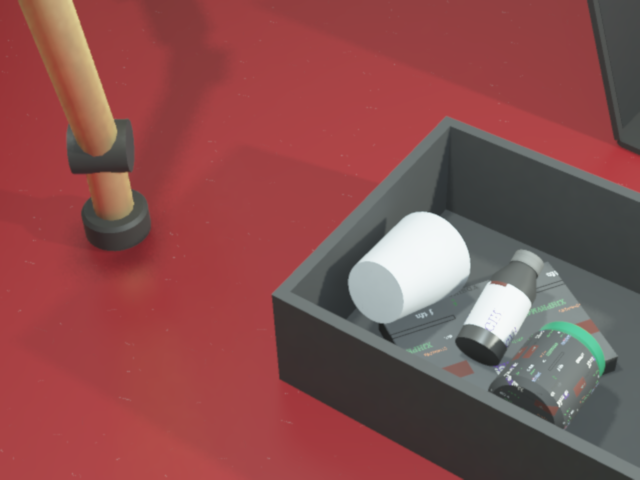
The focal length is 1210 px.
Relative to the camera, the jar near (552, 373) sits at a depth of 102.3 cm.
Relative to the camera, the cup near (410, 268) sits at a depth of 110.3 cm.
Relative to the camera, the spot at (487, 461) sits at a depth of 103.0 cm.
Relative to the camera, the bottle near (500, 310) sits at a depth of 110.5 cm.
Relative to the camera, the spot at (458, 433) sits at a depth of 103.1 cm.
